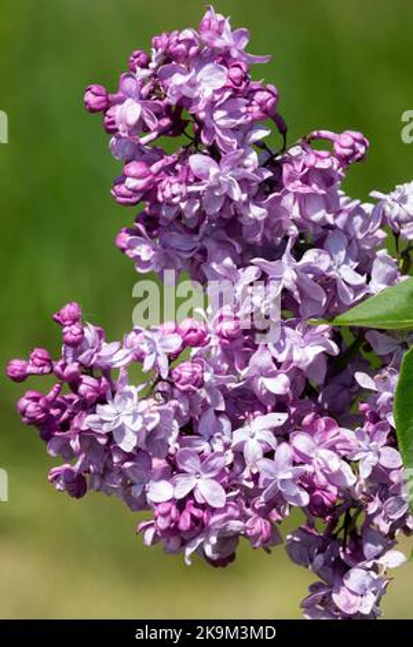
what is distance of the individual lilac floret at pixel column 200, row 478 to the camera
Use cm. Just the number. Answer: 63.9
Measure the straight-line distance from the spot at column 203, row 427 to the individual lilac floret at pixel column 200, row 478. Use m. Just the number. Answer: 0.015
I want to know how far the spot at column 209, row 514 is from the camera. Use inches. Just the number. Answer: 25.3
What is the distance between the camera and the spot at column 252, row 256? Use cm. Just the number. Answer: 66.3
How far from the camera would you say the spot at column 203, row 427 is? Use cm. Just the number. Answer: 64.4
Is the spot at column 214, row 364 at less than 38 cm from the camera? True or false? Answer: False
